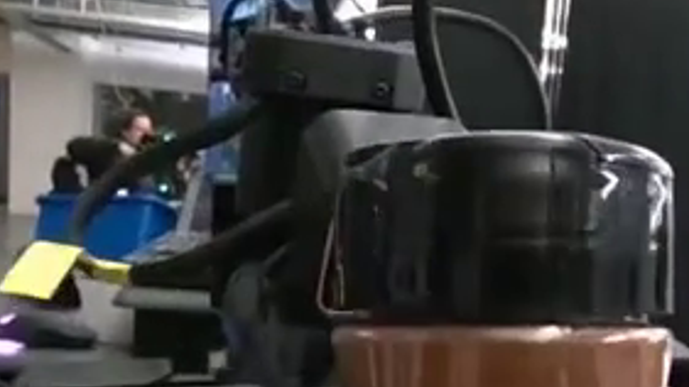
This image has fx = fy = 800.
the black cap at 501,226 tip-to-tip length (inches):
1.6
the black cap at 501,226 grip opening (inches):
0.8
